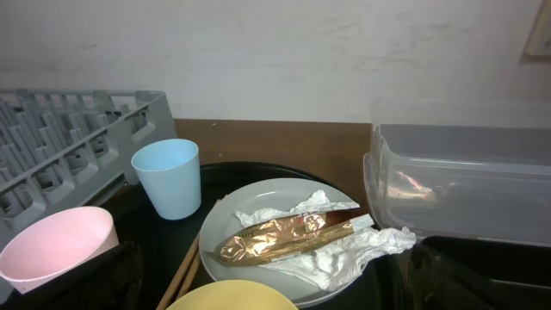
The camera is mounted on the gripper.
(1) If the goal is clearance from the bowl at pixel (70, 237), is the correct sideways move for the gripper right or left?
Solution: right
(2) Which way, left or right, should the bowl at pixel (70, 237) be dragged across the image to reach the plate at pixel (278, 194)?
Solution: right
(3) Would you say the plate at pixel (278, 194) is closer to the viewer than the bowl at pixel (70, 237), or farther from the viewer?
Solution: farther
